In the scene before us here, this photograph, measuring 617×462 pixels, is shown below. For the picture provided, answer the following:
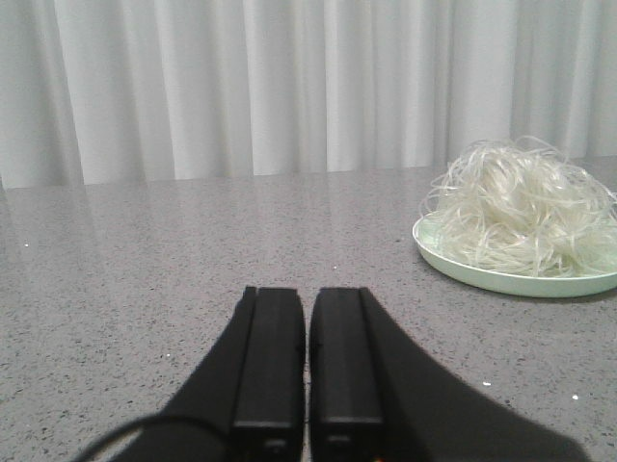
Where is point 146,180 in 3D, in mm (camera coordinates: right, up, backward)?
(-282, 50, -818)

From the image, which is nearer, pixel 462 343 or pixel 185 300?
pixel 462 343

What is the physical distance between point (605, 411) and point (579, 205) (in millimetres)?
170

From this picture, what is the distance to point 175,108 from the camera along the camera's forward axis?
76.9 cm

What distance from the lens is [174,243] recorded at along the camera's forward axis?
504mm

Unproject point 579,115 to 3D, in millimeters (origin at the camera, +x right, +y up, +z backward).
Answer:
(445, 154, -784)

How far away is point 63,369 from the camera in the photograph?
11.78 inches

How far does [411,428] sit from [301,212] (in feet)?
1.717

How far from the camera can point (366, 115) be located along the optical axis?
0.794m

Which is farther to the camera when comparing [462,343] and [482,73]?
[482,73]

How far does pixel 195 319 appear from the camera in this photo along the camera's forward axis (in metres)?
0.349

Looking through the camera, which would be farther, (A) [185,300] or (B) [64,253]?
(B) [64,253]

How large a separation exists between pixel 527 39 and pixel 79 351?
0.771 m

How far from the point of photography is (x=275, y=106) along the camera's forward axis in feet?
2.547

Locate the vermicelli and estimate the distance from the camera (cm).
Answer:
(520, 206), 37.2 cm

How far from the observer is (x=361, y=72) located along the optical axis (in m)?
0.767

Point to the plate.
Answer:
[501,279]

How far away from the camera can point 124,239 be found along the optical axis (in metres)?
0.530

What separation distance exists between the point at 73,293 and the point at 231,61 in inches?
18.77
